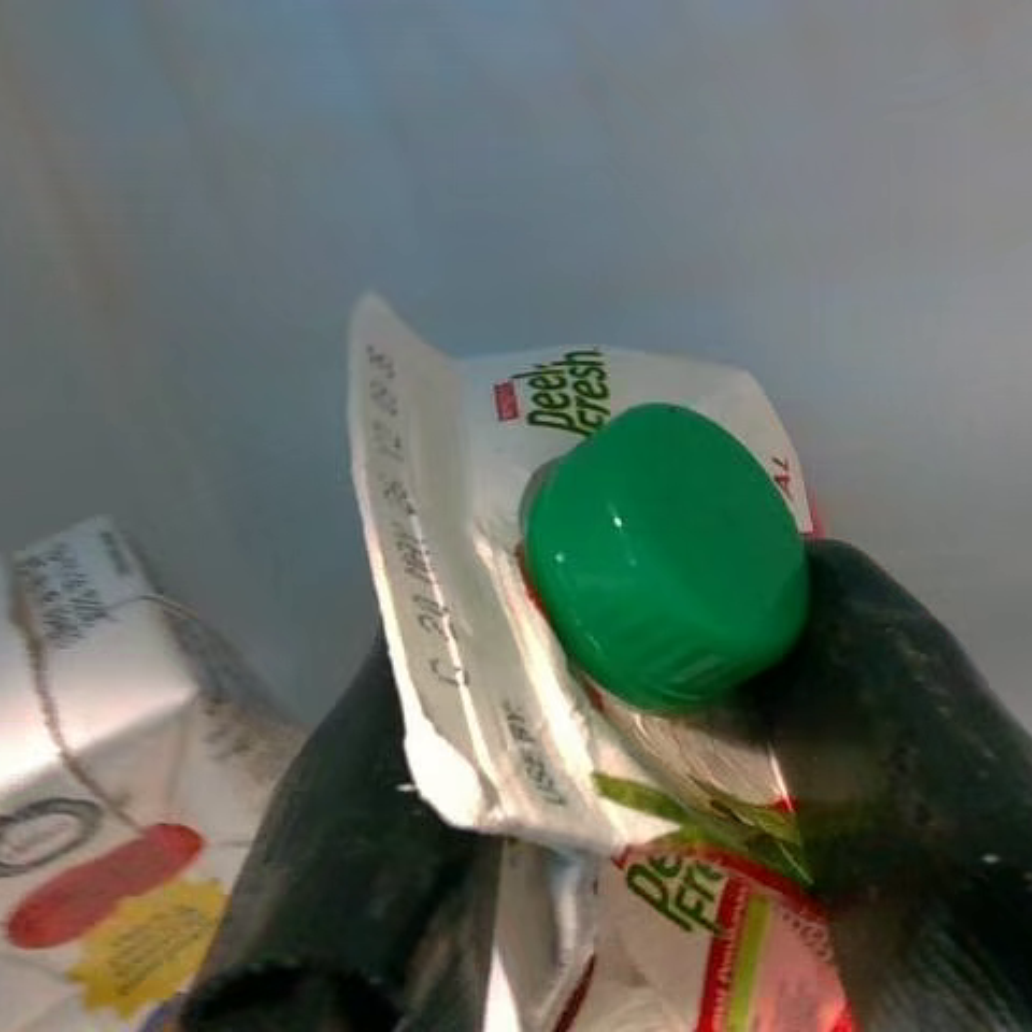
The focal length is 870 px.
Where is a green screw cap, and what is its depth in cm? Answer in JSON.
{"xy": [665, 557], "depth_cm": 7.3}
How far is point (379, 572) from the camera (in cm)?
6.9
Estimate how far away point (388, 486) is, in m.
0.075
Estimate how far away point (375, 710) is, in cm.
6.8
